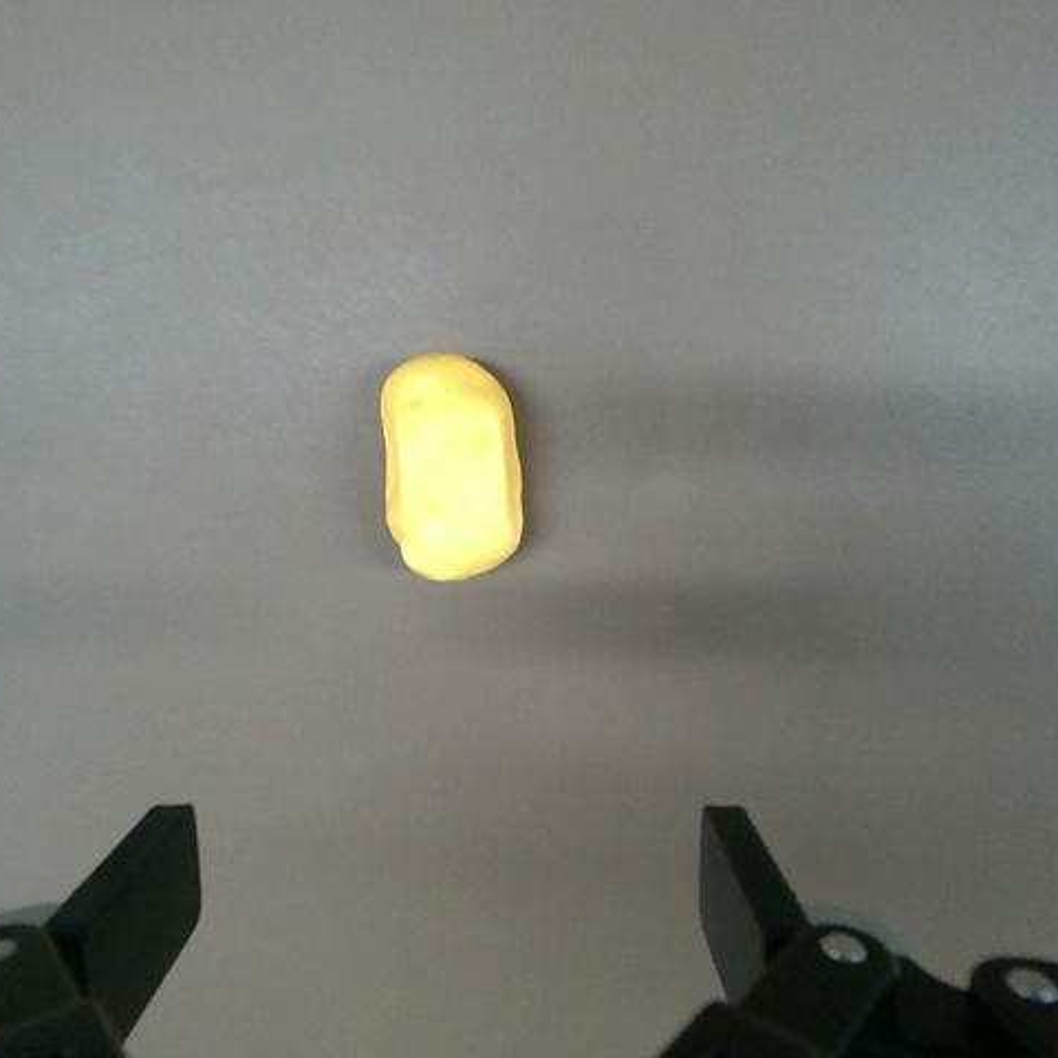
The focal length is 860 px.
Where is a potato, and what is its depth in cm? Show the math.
Position in the image: (450, 468)
Endpoints: (447, 353), (458, 579)
Apparent size = √((458 - 447)² + (579 - 353)²) = 226 px
Actual size ≈ 8.7 cm
Depth = focal length · actual size / apparent size = 860 · 8.7 / 226 = 33.1 cm
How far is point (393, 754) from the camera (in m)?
0.40
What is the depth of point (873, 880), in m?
0.40
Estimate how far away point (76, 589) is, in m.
0.39
